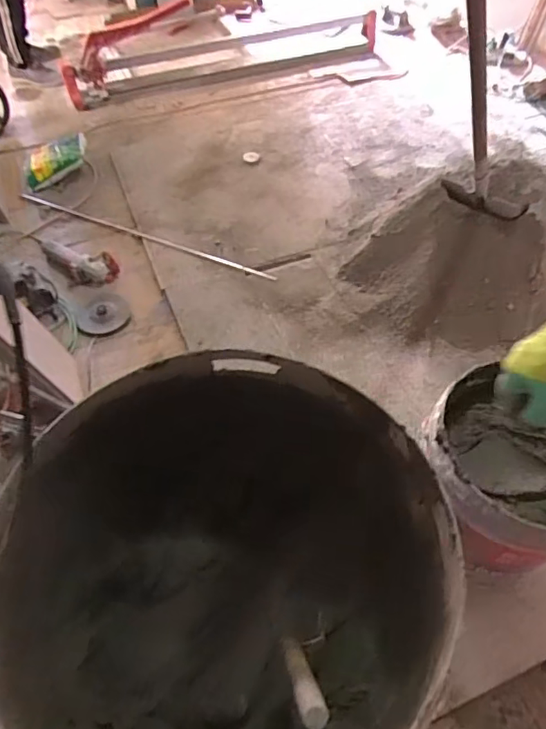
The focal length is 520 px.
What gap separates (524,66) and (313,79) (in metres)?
0.885

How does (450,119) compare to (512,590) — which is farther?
(450,119)

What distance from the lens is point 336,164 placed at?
1.795 m

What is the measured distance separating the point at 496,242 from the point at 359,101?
3.195 ft

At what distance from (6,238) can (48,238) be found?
107 mm

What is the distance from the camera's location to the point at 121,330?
4.364 ft

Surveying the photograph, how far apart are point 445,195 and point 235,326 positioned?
0.671 meters

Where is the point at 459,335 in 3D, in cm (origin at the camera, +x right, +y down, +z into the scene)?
(48.5, -7.5, 134.6)

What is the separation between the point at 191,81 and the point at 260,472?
1554 millimetres

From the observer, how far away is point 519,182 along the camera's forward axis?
1.396 metres

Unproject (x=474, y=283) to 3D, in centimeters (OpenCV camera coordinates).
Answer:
(53.7, -21.4, 137.6)

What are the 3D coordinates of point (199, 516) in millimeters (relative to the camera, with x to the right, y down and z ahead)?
(-141, 290, 988)

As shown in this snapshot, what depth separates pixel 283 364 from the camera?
0.787 meters

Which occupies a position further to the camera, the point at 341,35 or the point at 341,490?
the point at 341,35

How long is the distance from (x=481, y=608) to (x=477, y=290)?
783mm

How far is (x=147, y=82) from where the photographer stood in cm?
185.7

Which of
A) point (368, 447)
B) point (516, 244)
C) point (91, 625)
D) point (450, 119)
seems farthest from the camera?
point (450, 119)

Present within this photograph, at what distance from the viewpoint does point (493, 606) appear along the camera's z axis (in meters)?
0.967

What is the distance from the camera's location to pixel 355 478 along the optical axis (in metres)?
1.025

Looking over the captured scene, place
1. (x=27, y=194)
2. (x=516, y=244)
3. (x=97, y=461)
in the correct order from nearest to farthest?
1. (x=97, y=461)
2. (x=516, y=244)
3. (x=27, y=194)

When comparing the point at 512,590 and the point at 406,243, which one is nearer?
the point at 512,590

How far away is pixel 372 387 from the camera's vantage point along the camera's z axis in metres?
1.266

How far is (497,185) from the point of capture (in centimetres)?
137.6
